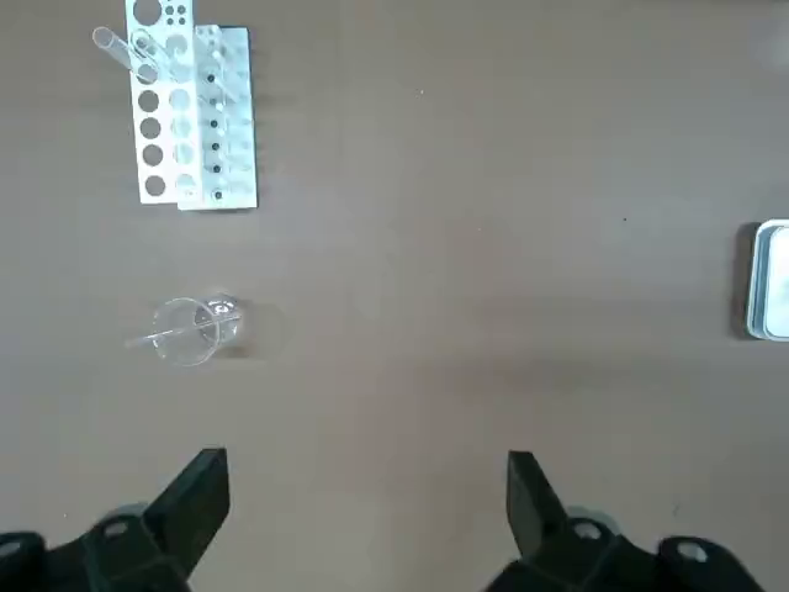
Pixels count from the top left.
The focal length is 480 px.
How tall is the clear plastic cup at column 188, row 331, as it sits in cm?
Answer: 2.0
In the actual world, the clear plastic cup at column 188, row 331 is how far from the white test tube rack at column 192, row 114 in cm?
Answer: 27.4
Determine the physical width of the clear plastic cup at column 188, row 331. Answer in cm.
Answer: 11.8
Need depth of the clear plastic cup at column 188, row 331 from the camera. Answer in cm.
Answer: 62.8
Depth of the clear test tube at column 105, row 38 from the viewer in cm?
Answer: 44.7
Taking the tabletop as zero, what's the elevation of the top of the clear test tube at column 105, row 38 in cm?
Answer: 16.5
